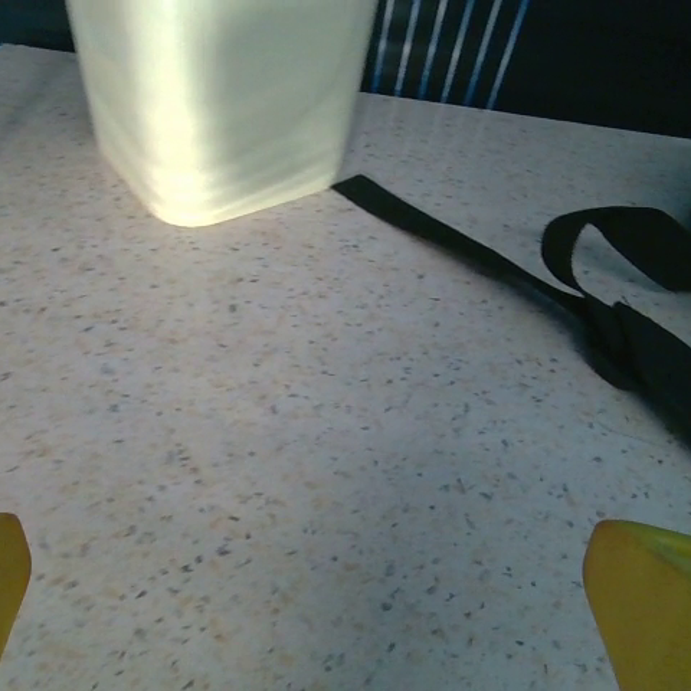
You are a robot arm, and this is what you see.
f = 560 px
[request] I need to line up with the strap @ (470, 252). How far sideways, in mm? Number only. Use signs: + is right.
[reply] +85
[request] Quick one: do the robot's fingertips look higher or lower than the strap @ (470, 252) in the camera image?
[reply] lower
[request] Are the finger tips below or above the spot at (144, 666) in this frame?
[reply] above
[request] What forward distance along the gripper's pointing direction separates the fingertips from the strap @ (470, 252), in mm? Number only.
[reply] 216
